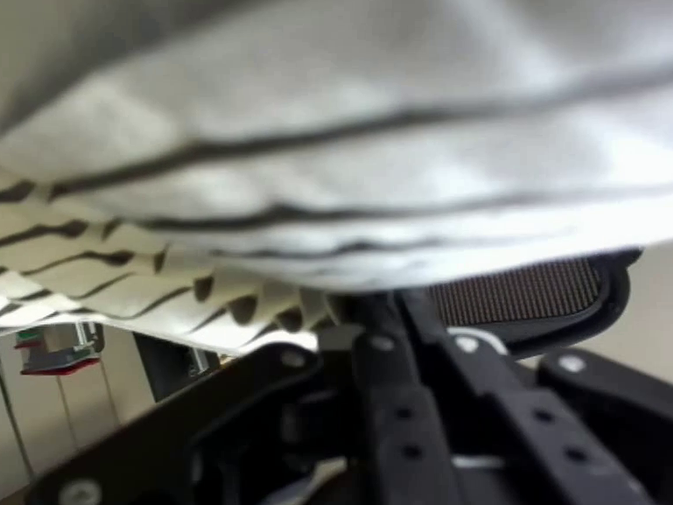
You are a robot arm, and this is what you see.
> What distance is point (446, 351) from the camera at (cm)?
12.9 cm.
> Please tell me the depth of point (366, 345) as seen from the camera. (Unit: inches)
5.0 in, roughly.
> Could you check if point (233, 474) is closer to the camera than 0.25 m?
yes
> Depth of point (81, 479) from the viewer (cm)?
The depth is 8.4 cm.
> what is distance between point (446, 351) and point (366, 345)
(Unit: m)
My estimate is 0.016 m.
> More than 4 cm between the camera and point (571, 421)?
yes
